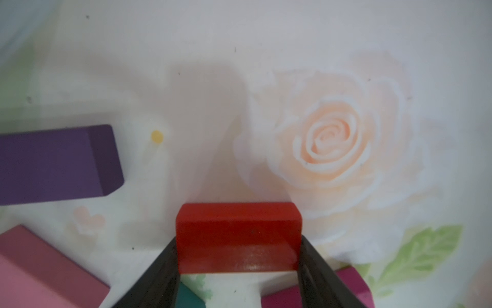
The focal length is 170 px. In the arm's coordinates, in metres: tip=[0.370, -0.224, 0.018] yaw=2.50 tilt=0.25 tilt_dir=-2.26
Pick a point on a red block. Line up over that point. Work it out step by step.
Red block: at (238, 221)
Where the gripper would land: (240, 246)
Error right in the image ≈ -0.001 m
Error up in the image ≈ 0.022 m
Image right, in the arm's axes = (cos(yaw), sin(yaw)) = (cos(2.50), sin(2.50)) = (-0.801, 0.598)
Image up, in the arm's axes = (-sin(yaw), cos(yaw)) = (-0.598, -0.801)
Move = error right × image right + error up × image up = -0.001 × (-0.801, 0.598) + 0.022 × (-0.598, -0.801) = (-0.012, -0.018) m
Goal = tip + move = (0.370, -0.224) + (-0.012, -0.018) = (0.358, -0.242) m
Length of the move = √((-0.012)² + (-0.018)²) = 0.022 m
Already lined up (within 0.02 m)? 0.022 ≥ 0.02, so no
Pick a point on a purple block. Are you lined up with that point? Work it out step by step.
Purple block: at (56, 163)
Where the gripper would land: (240, 246)
Error right in the image ≈ -0.080 m
Error up in the image ≈ 0.049 m
Image right, in the arm's axes = (cos(yaw), sin(yaw)) = (cos(2.50), sin(2.50)) = (-0.801, 0.598)
Image up, in the arm's axes = (-sin(yaw), cos(yaw)) = (-0.598, -0.801)
Move = error right × image right + error up × image up = -0.080 × (-0.801, 0.598) + 0.049 × (-0.598, -0.801) = (0.035, -0.087) m
Goal = tip + move = (0.370, -0.224) + (0.035, -0.087) = (0.405, -0.311) m
Length of the move = √(0.035² + (-0.087)²) = 0.094 m
Lined up (within 0.02 m)? 0.094 ≥ 0.02, so no
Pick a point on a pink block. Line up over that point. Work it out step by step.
Pink block: at (39, 269)
Where the gripper would land: (240, 246)
Error right in the image ≈ -0.103 m
Error up in the image ≈ -0.004 m
Image right, in the arm's axes = (cos(yaw), sin(yaw)) = (cos(2.50), sin(2.50)) = (-0.801, 0.598)
Image up, in the arm's axes = (-sin(yaw), cos(yaw)) = (-0.598, -0.801)
Move = error right × image right + error up × image up = -0.103 × (-0.801, 0.598) + (-0.004) × (-0.598, -0.801) = (0.085, -0.058) m
Goal = tip + move = (0.370, -0.224) + (0.085, -0.058) = (0.455, -0.282) m
Length of the move = √(0.085² + (-0.058)²) = 0.103 m
Already lined up (within 0.02 m)? 0.103 ≥ 0.02, so no
